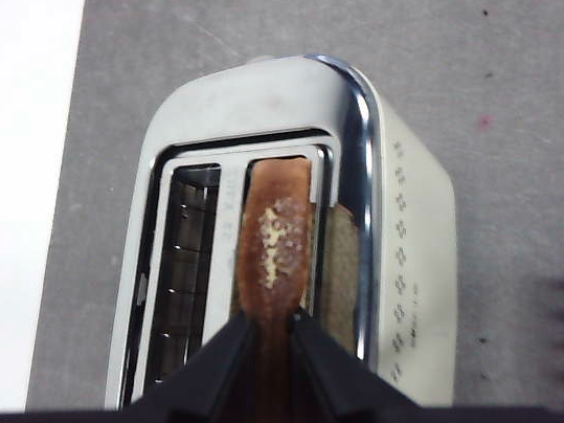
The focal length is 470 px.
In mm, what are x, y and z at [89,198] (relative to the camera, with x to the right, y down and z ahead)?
(-252, -17, 619)

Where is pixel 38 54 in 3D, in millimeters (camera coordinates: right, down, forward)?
(-328, -210, 640)

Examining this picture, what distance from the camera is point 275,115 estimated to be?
0.251 metres

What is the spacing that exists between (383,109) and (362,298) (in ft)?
0.311

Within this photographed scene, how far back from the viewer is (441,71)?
39.9 cm

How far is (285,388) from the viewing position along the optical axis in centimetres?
11.4

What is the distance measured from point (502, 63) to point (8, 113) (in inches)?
22.21

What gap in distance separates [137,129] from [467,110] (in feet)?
1.273

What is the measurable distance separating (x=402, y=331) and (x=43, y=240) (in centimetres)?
54.8

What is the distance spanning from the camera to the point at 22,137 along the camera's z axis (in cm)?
61.5

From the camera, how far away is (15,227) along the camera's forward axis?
1.968 ft

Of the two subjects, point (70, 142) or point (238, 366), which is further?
point (70, 142)

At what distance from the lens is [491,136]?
1.205 feet

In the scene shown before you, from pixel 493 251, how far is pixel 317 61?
0.201m

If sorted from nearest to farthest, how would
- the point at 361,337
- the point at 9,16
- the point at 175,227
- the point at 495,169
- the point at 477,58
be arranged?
1. the point at 361,337
2. the point at 175,227
3. the point at 495,169
4. the point at 477,58
5. the point at 9,16

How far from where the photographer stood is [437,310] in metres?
0.298

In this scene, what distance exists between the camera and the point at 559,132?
13.51 inches

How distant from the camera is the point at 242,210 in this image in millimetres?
256

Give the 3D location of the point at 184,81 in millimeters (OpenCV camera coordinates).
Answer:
(-115, -154, 563)

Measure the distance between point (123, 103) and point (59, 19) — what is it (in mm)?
178

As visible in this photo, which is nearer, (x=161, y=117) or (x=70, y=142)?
(x=161, y=117)

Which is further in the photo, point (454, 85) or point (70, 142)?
point (70, 142)

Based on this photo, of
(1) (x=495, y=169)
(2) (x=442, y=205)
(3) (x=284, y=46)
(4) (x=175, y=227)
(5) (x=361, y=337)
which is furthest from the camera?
(3) (x=284, y=46)
